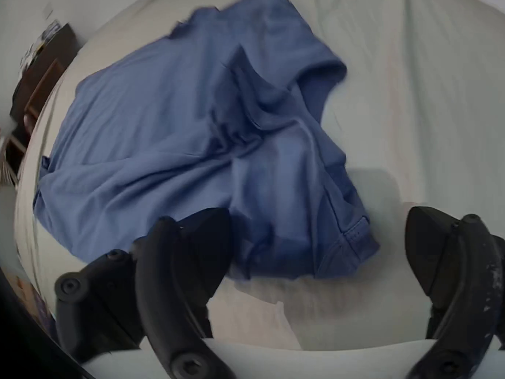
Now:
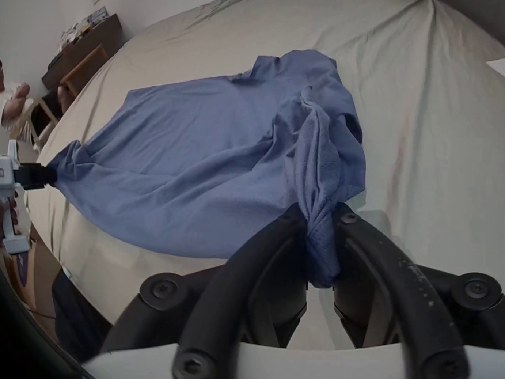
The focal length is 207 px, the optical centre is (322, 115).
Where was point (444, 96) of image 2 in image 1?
[433, 23]
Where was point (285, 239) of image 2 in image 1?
on the gripper
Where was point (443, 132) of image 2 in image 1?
[445, 61]
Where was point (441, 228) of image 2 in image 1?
[477, 203]
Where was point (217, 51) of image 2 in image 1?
[156, 26]
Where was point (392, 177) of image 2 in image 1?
[385, 130]
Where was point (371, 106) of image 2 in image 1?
[337, 39]
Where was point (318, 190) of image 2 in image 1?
moved
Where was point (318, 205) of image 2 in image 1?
moved
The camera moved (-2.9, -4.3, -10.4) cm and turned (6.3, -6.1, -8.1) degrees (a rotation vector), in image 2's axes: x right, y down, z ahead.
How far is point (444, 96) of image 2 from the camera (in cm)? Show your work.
Same point in image 1: (433, 23)
Lens distortion: too large to triangulate
Estimated depth ≈ 34.8 cm
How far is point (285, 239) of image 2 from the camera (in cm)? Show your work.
Same point in image 1: it moves with the camera, so can't triangulate
Estimated depth ≈ 7.1 cm
